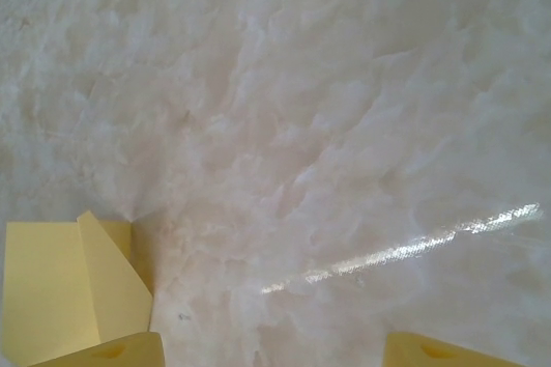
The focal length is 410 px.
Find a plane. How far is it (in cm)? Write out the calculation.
Location: (59, 287)
Edge pixels: (3, 296), (140, 277)
Size in the image = sqrt((140 - 3)**2 + (296 - 277)**2) = 138 px
Physical size ~ 10.7 cm
Depth = focal length * physical size / size in the image = 410 * 10.7 / 138 = 31.8 cm
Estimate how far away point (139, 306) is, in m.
0.315
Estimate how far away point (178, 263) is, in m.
0.308
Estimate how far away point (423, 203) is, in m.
0.208
